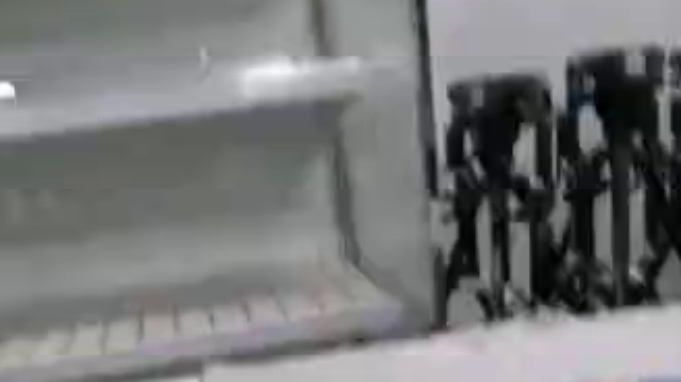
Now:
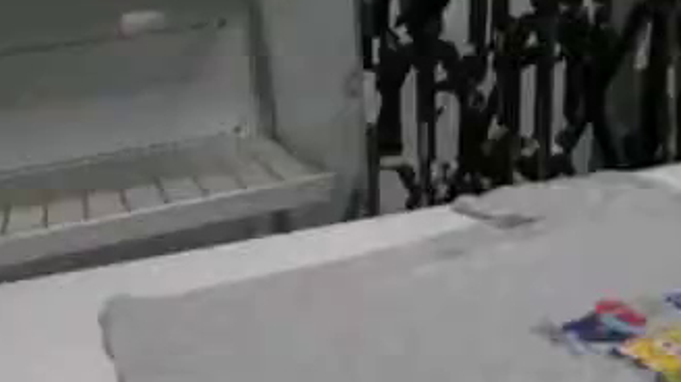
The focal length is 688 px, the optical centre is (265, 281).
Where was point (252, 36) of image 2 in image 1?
[336, 170]
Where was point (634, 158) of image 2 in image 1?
out of view
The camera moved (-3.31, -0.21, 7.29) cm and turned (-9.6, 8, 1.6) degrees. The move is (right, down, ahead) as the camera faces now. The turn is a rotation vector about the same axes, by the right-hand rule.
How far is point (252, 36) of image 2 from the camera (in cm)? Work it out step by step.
Match in image 1: (336, 170)
Lens distortion: small
Corrected for the turn = (336, 170) rotated by (9.6, -8, -1.6) degrees = (236, 47)
Disparity in x = 236 − 252 = -16 px
Pixels from centre = 236 − 265 = -29 px
Depth = (focal length × move right − pixels from centre × move ahead) ÷ disparity = (688 × (-3.31) − (-29) × 7.29) ÷ (-16) = (-2277.28 − (-211.41)) ÷ (-16) = -2065.87 ÷ (-16) = 129.1 cm
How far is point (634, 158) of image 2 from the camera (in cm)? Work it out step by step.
Match in image 1: out of view, so can't triangulate
Estimated depth ≈ 145.1 cm
